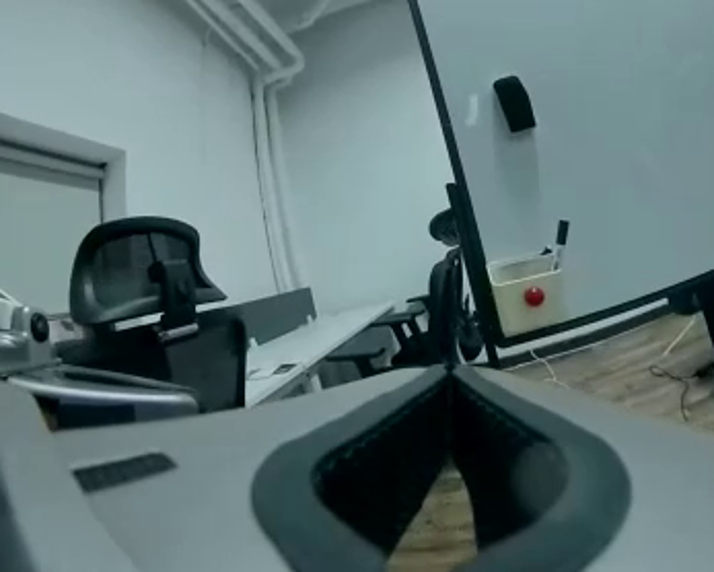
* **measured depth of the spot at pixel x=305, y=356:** 1.432 m
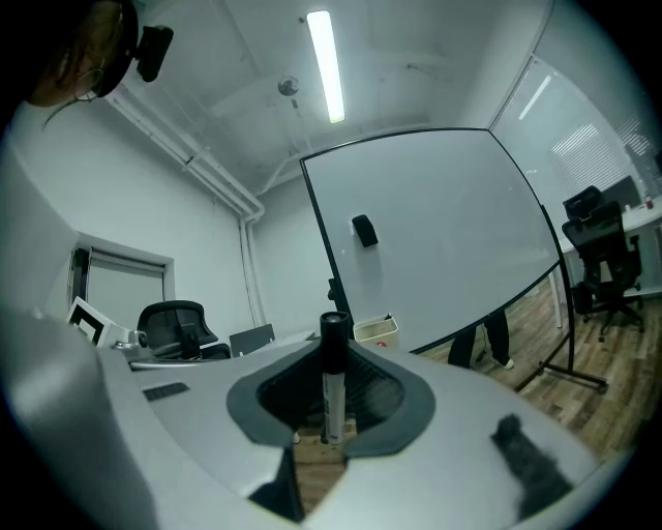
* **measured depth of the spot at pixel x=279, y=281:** 2.461 m
